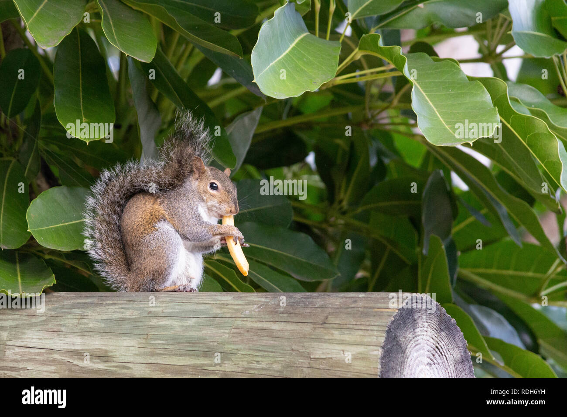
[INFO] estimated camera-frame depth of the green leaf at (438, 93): 101.8 cm.
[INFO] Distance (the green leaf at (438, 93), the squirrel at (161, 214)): 40.4 cm.
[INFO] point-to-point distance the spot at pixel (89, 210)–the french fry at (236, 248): 23.5 cm.
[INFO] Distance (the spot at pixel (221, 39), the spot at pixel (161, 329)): 42.4 cm.
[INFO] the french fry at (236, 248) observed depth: 108.2 cm.
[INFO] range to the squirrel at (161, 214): 109.9 cm.
